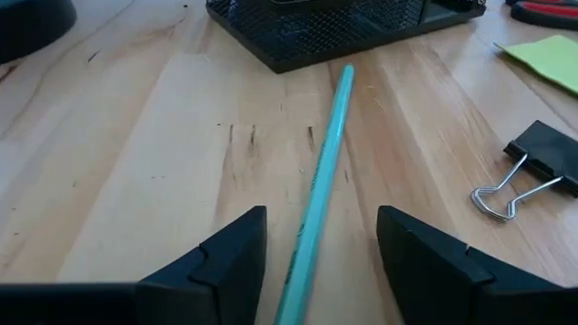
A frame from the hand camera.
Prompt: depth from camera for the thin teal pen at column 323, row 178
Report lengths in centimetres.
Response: 10.9 centimetres

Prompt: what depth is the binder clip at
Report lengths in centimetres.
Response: 11.3 centimetres

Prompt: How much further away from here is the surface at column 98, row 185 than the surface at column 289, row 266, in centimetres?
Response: 2.1 centimetres

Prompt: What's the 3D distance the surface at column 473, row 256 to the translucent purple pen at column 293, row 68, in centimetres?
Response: The camera can't see the translucent purple pen from here.

